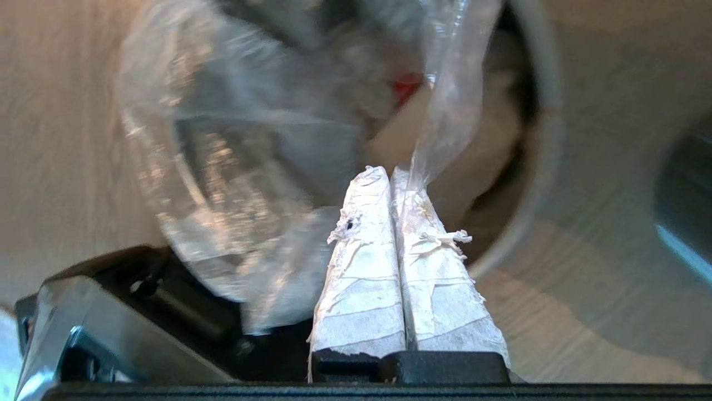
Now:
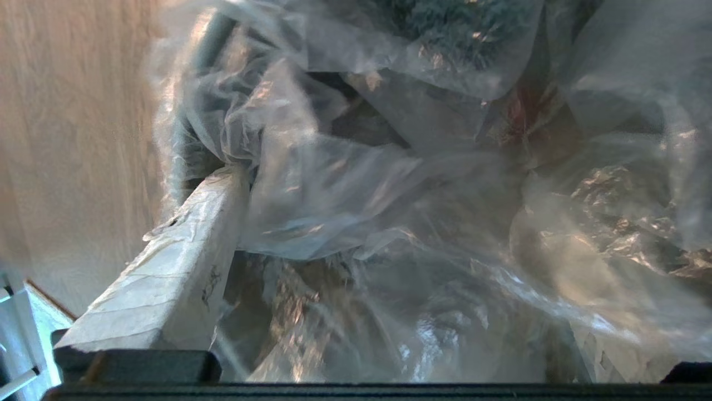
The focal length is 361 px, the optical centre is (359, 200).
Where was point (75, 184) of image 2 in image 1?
[34, 176]
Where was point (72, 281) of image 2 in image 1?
[24, 278]
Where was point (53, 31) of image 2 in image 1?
[20, 28]
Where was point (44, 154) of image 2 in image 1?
[1, 147]
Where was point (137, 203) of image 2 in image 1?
[100, 190]
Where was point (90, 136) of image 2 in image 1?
[54, 127]
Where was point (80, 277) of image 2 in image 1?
[34, 272]
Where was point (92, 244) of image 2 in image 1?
[49, 236]
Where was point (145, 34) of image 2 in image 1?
[115, 32]
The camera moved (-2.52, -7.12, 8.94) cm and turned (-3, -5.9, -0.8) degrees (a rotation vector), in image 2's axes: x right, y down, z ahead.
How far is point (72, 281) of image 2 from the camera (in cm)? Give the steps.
In image 1: (24, 278)
Lens distortion: small
Corrected for the turn = (24, 278) rotated by (3, 5.9, 0.8) degrees = (89, 249)
Parallax in y = 249 - 281 = -32 px
Pixels from centre = 249 - 200 = 49 px
Depth = (focal length × move down - pixels from centre × move ahead) / parallax = (361 × (-7.12) - 49 × 8.94) / (-32) = (-2570.32 - 438.06) / (-32) = -3008.38 / (-32) = 94.0 cm
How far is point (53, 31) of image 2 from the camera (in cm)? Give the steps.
In image 1: (20, 28)
Lens distortion: small
Corrected for the turn = (20, 28) rotated by (3, 5.9, 0.8) degrees = (79, 16)
Parallax in x = 79 - 53 = 26 px
Pixels from centre = 79 - 359 = -280 px
Depth = (focal length × move right - pixels from centre × move ahead) / parallax = (361 × (-2.52) - (-280) × 8.94) / 26 = (-909.72 - (-2503.2)) / 26 = 1593.48 / 26 = 61.3 cm
